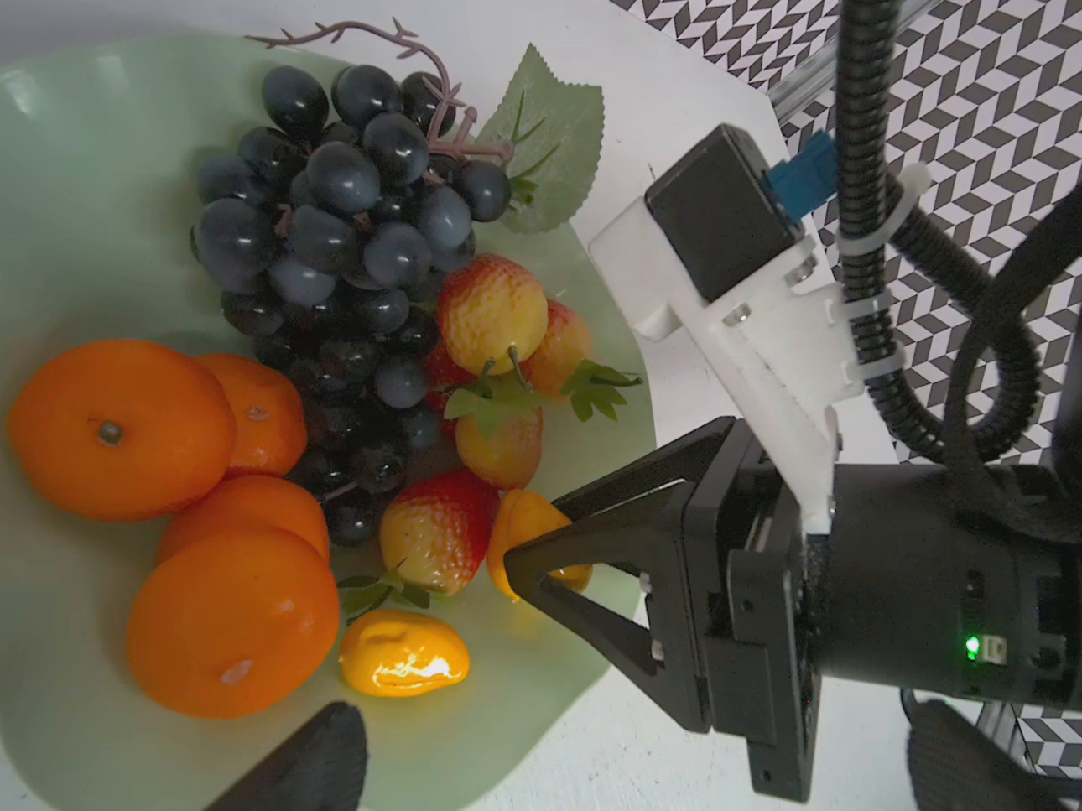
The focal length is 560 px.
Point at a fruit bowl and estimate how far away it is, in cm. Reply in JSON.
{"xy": [29, 255], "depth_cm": 13.5}
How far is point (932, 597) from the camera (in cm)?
12.9
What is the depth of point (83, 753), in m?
0.112
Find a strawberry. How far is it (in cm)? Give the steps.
Pixel: (493, 301)
Edges: (492, 255), (492, 374)
Apparent size = 374 - 255 = 119 px
Real size: about 4.0 cm
Distance from the camera = focal length * real size / apparent size = 560 * 4.0 / 119 = 18.8 cm
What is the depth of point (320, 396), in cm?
18.6
